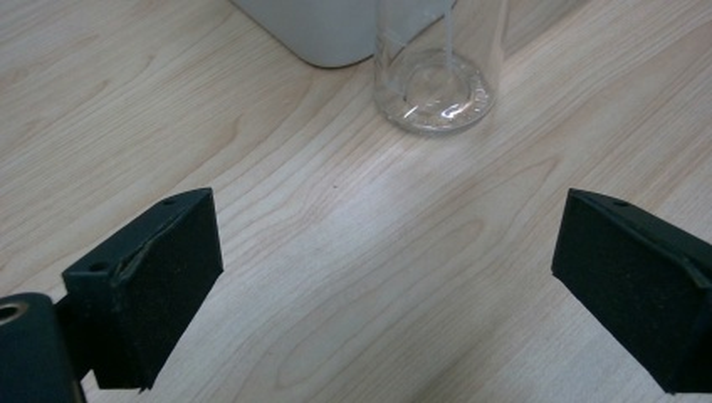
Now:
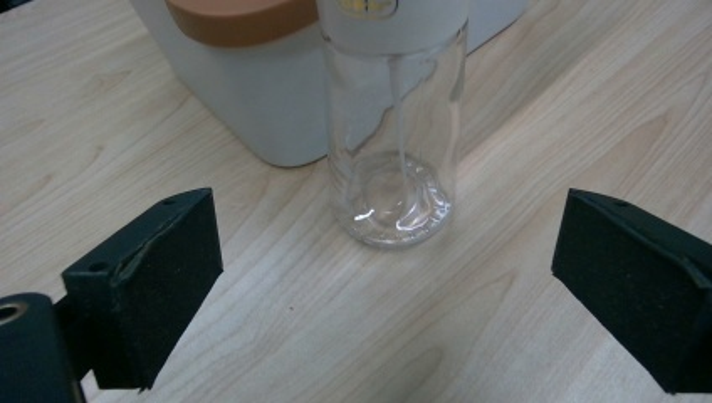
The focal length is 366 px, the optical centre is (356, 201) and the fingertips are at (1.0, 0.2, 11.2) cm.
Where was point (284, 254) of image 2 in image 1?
[328, 141]
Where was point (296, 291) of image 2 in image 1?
[339, 172]
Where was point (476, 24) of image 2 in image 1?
out of view
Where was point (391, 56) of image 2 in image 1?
out of view
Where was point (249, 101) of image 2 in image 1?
out of view
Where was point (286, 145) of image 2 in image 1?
[333, 45]
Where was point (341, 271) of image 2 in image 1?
[384, 155]
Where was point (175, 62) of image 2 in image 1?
out of view
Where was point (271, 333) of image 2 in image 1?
[315, 206]
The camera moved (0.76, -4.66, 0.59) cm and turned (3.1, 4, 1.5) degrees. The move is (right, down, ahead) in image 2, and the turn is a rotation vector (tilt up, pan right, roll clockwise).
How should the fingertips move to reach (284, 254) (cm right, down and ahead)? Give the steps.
Same point in image 1: (328, 141)
Lens distortion: small
Corrected for the turn = (328, 141) rotated by (-3.1, -4, -1.5) degrees = (301, 162)
Parallax in y = 162 - 254 = -92 px
Pixels from centre = 162 - 201 = -39 px
Depth = (focal length * move down - pixels from centre * move ahead) / parallax = (366 * (-4.66) - (-39) * 0.59) / (-92) = (-1705.56 - (-23.01)) / (-92) = -1682.55 / (-92) = 18.3 cm
Right of the camera = (x - centre x) * depth / focal length = (284 - 356) * 18.3 / 366 = -3.6 cm
Down from the camera = (y - centre y) * depth / focal length = (254 - 201) * 18.3 / 366 = 2.7 cm
From the fingertips = (right, down, depth) - fingertips = (-3.6, 2.7, 18.3) - (1.0, 0.2, 11.2) = (-4.6, 2.5, 7.1) cm
Between the fingers? no
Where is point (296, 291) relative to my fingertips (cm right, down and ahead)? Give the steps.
Same point in image 1: (339, 172)
Lens distortion: small
Corrected for the turn = (339, 172) rotated by (-3.1, -4, -1.5) degrees = (313, 193)
Parallax in y = 193 - 291 = -98 px
Pixels from centre = 193 - 201 = -8 px
Depth = (focal length * move down - pixels from centre * move ahead) / parallax = (366 * (-4.66) - (-8) * 0.59) / (-98) = (-1705.56 - (-4.72)) / (-98) = -1700.84 / (-98) = 17.4 cm
Right of the camera = (x - centre x) * depth / focal length = (296 - 356) * 17.4 / 366 = -2.9 cm
Down from the camera = (y - centre y) * depth / focal length = (291 - 201) * 17.4 / 366 = 4.3 cm
From the fingertips = (right, down, depth) - fingertips = (-2.9, 4.3, 17.4) - (1.0, 0.2, 11.2) = (-3.9, 4.1, 6.2) cm
Between the fingers? no
